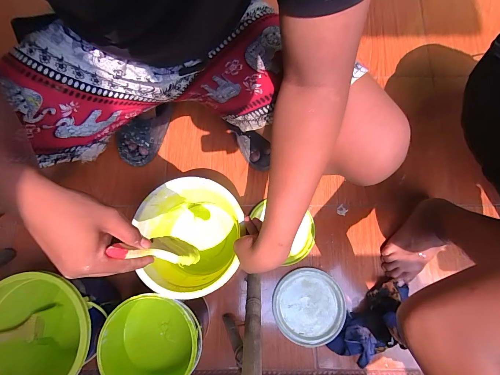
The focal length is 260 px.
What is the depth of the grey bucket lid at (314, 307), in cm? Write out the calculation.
Opposite edges: (309, 267), (309, 347)
Real size ≈ 20.0 cm
Size in pixels = 347 - 267 = 80 px
Depth = focal length * real size / size in pixels = 260 * 20.0 / 80 = 65.0 cm
